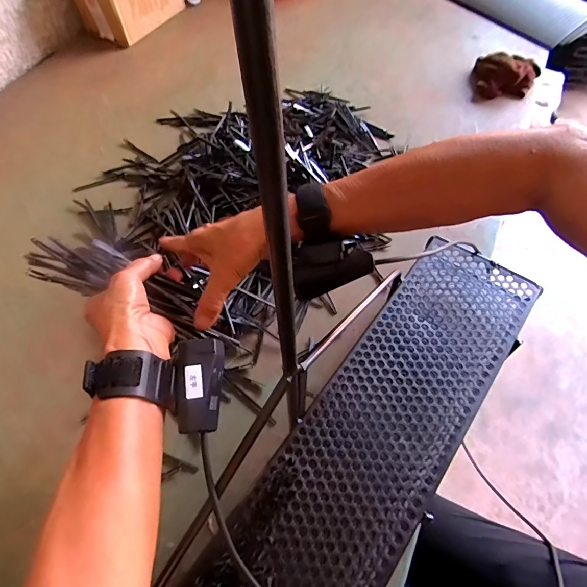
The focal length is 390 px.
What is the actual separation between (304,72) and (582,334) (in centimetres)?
96.6

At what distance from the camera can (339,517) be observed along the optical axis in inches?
14.23

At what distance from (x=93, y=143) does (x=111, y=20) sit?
0.33 m

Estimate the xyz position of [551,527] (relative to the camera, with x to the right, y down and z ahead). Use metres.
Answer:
(0.607, 0.550, 0.921)

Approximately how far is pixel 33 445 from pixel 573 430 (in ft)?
3.85

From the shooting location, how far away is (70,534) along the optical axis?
0.21 m

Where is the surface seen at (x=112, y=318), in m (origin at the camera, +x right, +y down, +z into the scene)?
(-0.145, 0.020, 0.311)

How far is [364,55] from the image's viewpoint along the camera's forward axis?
847 millimetres

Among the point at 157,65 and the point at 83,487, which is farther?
the point at 157,65

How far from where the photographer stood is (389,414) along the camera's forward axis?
407 millimetres

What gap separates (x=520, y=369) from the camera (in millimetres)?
1069

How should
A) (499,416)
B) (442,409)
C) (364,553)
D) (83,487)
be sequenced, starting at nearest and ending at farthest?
1. (83,487)
2. (364,553)
3. (442,409)
4. (499,416)

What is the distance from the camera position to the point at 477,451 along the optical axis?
1001mm

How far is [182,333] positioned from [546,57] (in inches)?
36.43

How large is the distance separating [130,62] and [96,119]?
203 mm

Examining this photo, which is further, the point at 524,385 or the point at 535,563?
the point at 524,385

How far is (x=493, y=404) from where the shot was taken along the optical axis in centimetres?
102.3

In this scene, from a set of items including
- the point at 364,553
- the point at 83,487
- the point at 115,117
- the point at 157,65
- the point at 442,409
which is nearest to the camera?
the point at 83,487

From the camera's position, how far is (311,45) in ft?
2.88

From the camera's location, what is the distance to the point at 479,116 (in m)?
0.74

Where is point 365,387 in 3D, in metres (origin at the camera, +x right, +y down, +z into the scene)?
(0.078, 0.101, 0.423)

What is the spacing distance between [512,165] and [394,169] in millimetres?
80

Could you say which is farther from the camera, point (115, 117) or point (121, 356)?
point (115, 117)
